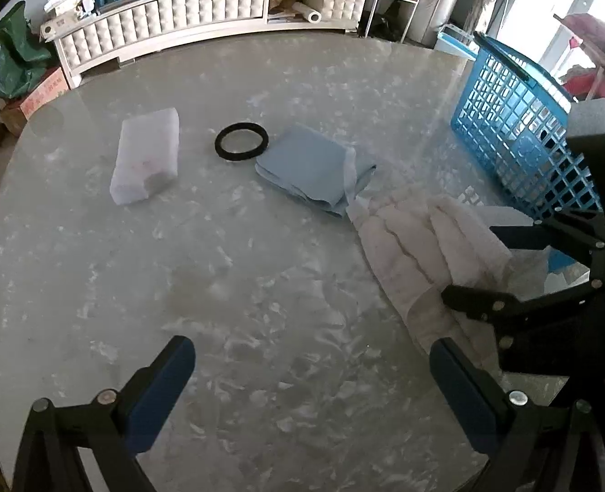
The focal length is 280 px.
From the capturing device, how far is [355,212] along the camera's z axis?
0.638ft

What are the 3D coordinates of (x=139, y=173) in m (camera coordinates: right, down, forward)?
(-0.121, -0.055, 0.178)

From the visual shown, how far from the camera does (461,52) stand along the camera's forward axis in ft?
3.935

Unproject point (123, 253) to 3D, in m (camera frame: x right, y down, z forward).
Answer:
(-0.127, 0.005, 0.168)

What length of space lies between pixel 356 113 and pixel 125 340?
28.2 cm

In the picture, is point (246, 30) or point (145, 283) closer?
point (145, 283)

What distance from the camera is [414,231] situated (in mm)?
179

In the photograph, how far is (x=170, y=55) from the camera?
0.981 ft

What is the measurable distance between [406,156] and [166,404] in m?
0.258

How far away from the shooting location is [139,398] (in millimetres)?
62

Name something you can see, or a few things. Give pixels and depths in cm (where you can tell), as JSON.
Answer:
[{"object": "white tufted cabinet", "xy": [197, 16]}, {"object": "white cloths", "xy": [424, 247], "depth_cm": 17.3}, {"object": "blue basket", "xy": [519, 125], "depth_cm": 17.8}, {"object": "folded light-blue cloth", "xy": [311, 165], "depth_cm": 21.0}, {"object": "black ring", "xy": [241, 140]}, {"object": "round table", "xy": [216, 292], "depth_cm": 16.5}]

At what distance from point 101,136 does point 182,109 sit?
9.4 centimetres

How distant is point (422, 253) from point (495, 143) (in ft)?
0.543

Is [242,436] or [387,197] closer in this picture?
[242,436]

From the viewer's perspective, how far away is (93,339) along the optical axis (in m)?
0.139

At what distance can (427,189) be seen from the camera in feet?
0.737

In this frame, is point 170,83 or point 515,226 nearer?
point 515,226

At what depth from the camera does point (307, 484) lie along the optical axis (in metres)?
0.117
